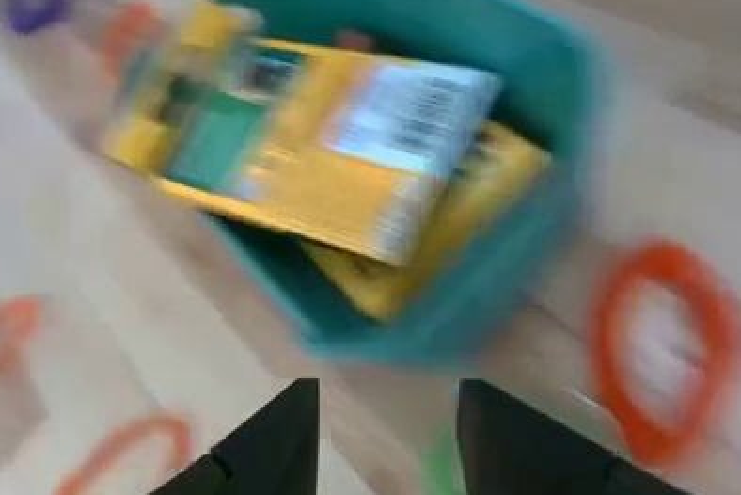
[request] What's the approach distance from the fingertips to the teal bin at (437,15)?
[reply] 11.6 cm
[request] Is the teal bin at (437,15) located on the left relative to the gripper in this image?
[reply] no
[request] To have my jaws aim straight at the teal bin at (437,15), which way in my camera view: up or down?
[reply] up
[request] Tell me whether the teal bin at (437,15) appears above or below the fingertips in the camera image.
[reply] above
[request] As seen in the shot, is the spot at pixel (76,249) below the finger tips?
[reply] no
